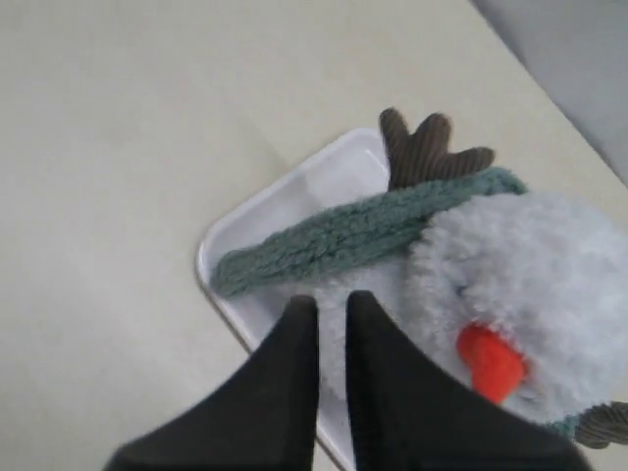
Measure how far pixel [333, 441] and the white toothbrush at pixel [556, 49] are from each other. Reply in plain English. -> I can't answer that: there isn't a white toothbrush in the photo.
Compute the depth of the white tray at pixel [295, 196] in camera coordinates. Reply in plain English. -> Around 37.5 centimetres.
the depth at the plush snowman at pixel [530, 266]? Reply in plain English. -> That's 19.9 centimetres.
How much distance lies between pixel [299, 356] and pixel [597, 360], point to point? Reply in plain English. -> I get 15.7 centimetres.
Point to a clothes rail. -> The camera can't see the clothes rail from here.
